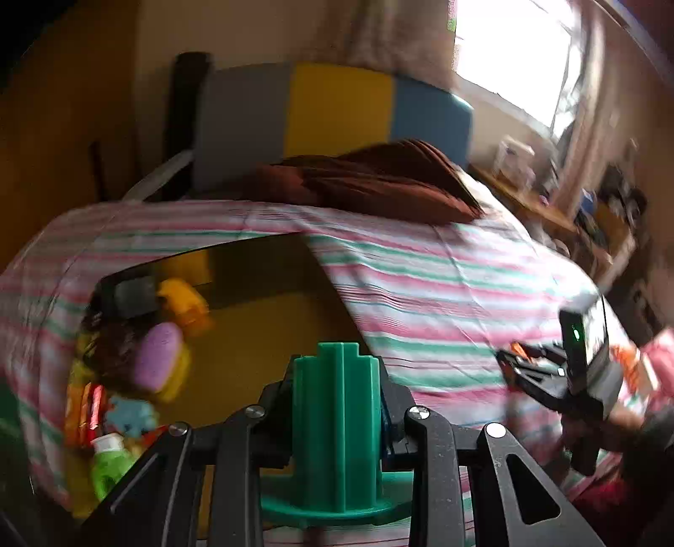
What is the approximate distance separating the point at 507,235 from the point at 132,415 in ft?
2.605

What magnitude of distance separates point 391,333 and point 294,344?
105 millimetres

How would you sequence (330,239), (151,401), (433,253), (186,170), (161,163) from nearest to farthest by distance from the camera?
(151,401) → (330,239) → (433,253) → (186,170) → (161,163)

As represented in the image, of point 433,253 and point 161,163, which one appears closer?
point 433,253

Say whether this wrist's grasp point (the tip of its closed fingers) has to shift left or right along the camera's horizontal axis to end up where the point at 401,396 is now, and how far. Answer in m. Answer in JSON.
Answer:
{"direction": "right", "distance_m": 0.025}

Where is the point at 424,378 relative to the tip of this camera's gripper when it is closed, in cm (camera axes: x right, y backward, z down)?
(9.2, -11.5, 5.3)

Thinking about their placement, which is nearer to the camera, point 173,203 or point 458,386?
point 458,386

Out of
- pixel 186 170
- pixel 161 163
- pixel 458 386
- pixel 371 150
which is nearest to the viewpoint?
pixel 458 386

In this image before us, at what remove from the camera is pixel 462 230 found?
1.688 feet

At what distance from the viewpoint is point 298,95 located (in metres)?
0.727

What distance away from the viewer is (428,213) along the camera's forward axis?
0.474 metres

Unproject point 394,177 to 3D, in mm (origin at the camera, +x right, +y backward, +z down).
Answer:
(124, -493, -243)

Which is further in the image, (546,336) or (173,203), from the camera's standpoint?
(173,203)

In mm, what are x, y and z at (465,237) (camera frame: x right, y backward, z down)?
(276, -490, -118)

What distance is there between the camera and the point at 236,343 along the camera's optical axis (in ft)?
0.818

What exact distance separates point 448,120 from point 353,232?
837 mm

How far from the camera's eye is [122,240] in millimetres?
345

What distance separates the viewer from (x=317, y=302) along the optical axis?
11.77 inches

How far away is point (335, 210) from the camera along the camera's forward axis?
0.471 metres

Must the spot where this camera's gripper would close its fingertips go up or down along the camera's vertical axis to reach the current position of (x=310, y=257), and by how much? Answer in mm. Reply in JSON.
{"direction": "up", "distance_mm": 76}

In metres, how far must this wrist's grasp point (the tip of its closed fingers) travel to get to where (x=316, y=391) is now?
0.048

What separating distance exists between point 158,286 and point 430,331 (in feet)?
1.075

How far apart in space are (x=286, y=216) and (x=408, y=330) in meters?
0.283

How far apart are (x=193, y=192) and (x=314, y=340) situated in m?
0.959

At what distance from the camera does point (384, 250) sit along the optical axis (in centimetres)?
40.1

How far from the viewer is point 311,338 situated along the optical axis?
0.865 ft

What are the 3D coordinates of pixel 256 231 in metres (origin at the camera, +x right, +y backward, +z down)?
(-0.124, -0.387, -0.099)
